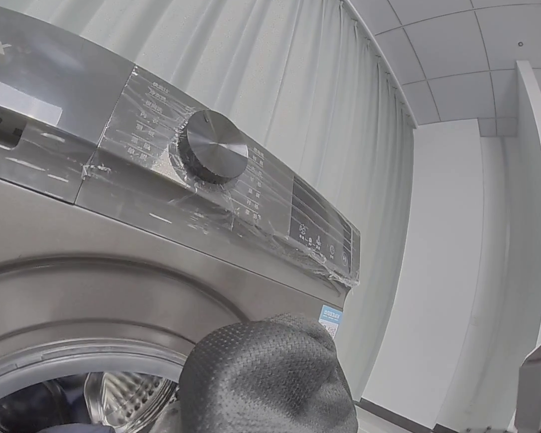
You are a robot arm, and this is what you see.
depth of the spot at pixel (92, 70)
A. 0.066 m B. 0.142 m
B
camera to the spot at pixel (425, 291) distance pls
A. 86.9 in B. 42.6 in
A
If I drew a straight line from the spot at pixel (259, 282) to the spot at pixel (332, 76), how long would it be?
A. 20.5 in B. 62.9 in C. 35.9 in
B
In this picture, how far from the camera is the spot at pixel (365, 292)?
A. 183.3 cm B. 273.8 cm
A
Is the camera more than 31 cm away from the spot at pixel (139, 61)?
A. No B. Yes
B
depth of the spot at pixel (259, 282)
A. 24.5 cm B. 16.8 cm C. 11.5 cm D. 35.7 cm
A
